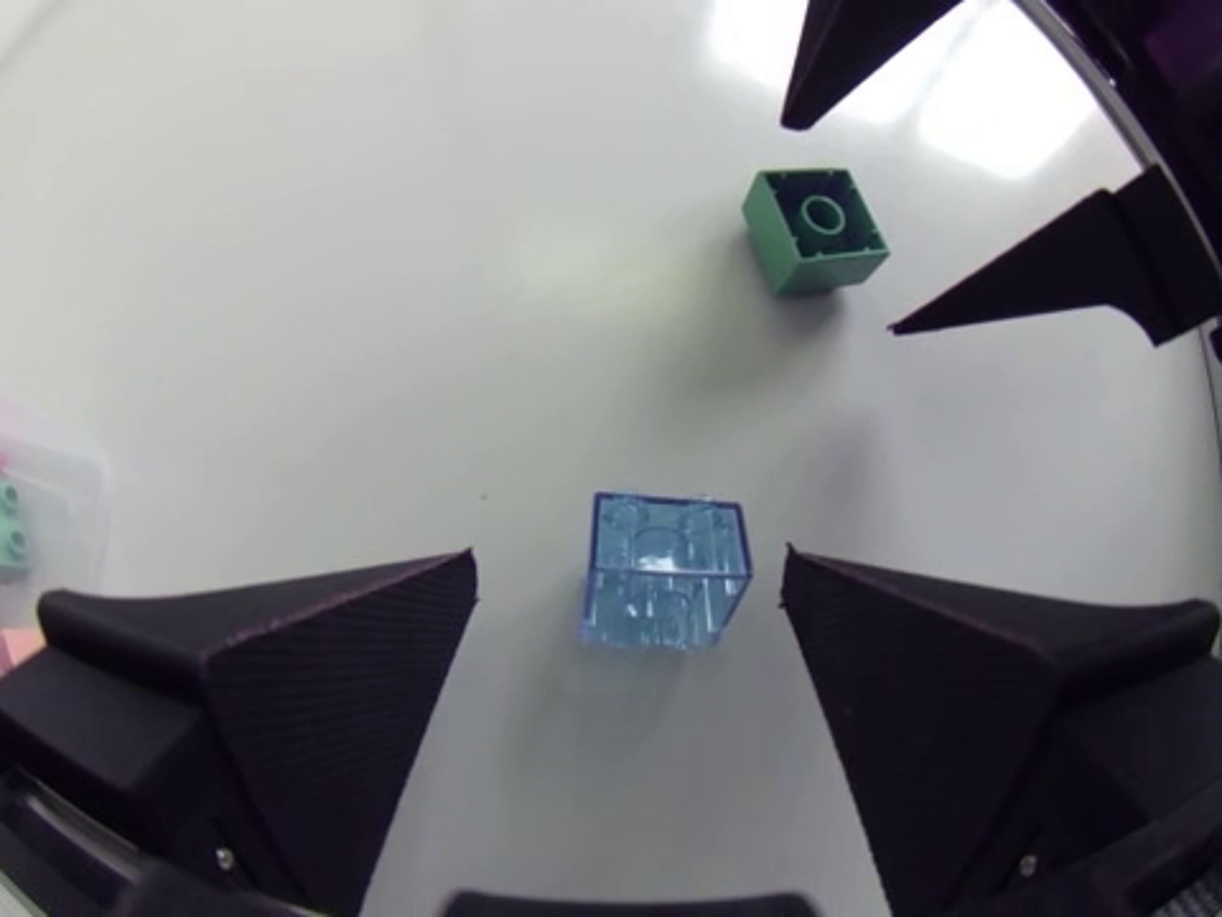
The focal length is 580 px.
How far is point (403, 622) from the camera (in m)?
0.083
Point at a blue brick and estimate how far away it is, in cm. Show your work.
Position in the image: (670, 574)
Endpoints: (588, 566), (750, 580)
Size in pixels = √((750 - 588)² + (580 - 566)²) = 163 px
Real size ≈ 3.2 cm
Distance from the camera = focal length · real size / size in pixels = 580 · 3.2 / 163 = 11.4 cm
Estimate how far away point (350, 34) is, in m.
0.182
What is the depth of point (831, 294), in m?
0.166
